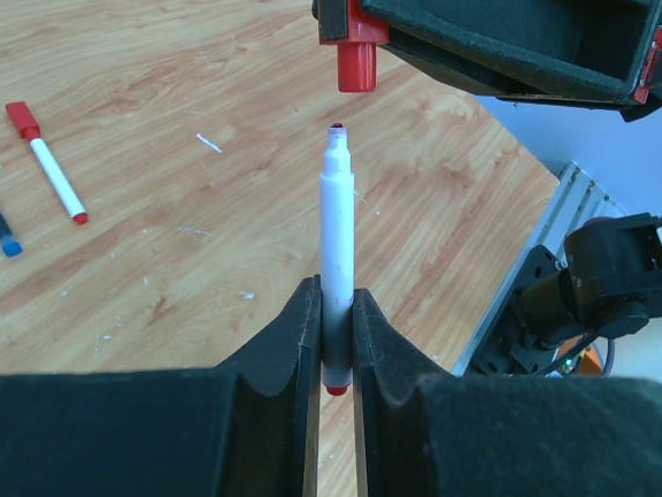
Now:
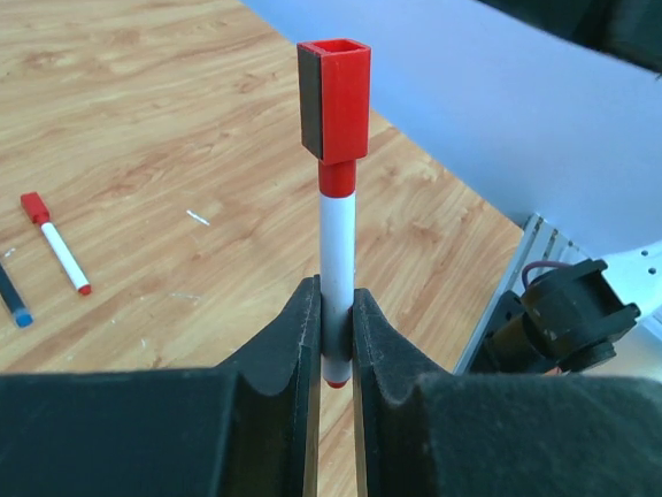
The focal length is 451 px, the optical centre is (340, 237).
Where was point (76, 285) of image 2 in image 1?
[71, 213]
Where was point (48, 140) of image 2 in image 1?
[38, 41]
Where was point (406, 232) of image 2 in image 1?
[435, 174]
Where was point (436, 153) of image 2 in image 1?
hidden
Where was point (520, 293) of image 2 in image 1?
[552, 248]
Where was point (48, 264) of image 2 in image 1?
[39, 186]
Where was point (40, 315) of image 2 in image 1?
[30, 244]
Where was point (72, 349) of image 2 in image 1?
[67, 283]
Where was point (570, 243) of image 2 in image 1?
[606, 197]
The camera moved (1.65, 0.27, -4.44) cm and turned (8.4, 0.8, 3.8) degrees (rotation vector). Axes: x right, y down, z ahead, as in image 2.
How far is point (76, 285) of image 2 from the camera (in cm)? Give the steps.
Match in image 1: (71, 213)
Lens distortion: small
Corrected for the turn = (71, 213) rotated by (-8.4, -0.8, -3.8) degrees = (62, 298)
Parallax in x = 62 − 76 = -14 px
Pixels from centre = 62 − 340 = -278 px
Depth = (focal length × move right − pixels from centre × move ahead) ÷ parallax = (451 × 1.65 − (-278) × (-4.44)) ÷ (-14) = (744.15 − 1234.32) ÷ (-14) = -490.17 ÷ (-14) = 35.0 cm
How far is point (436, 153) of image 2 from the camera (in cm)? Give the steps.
Match in image 1: hidden, so can't triangulate
Estimated depth ≈ 75.5 cm
